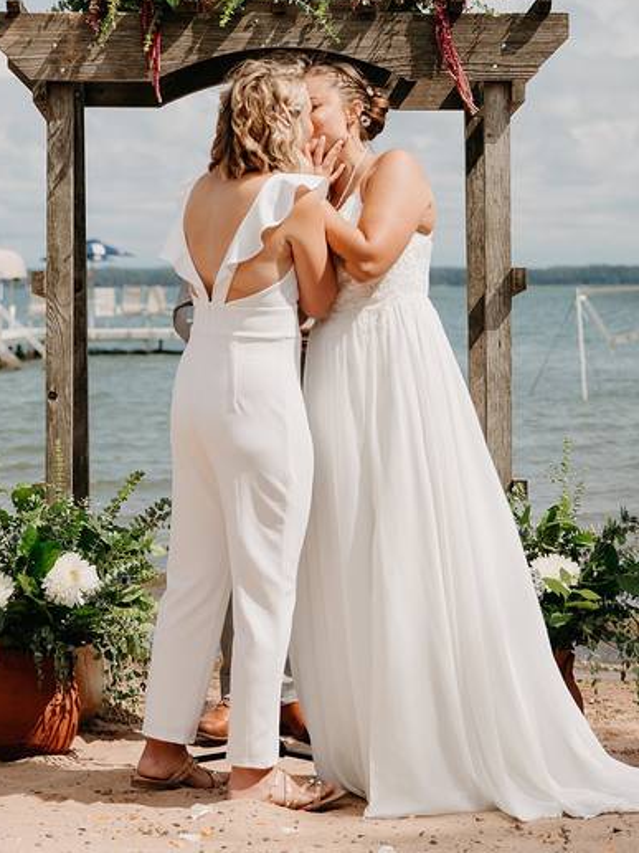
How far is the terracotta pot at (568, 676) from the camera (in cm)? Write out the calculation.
Edge pixels: (568, 649), (580, 711)
True size ≈ 21.6 cm
Apparent size = √((580 - 568)² + (711 - 649)²) = 63 px
Focal length ≈ 1350 px
Depth = focal length · true size / apparent size = 1350 · 21.6 / 63 = 462.9 cm
